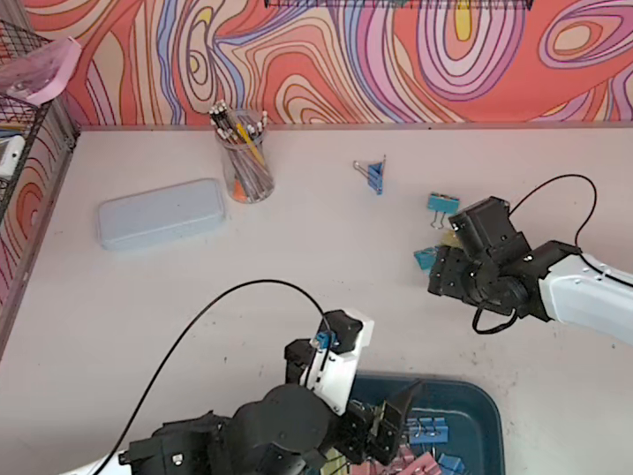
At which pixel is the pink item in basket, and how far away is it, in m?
(37, 75), 0.785 m
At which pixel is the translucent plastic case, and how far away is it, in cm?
(162, 214), 108.6 cm
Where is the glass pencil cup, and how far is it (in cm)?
(248, 161), 105.4 cm
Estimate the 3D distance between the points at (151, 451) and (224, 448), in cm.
5.8
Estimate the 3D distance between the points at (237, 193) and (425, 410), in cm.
47.2
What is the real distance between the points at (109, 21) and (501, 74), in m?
0.691
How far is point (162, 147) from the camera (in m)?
1.259
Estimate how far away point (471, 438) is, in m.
0.858
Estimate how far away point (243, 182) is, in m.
1.087
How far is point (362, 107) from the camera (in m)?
1.235
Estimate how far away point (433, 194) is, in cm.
111.3
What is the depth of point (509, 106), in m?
1.240
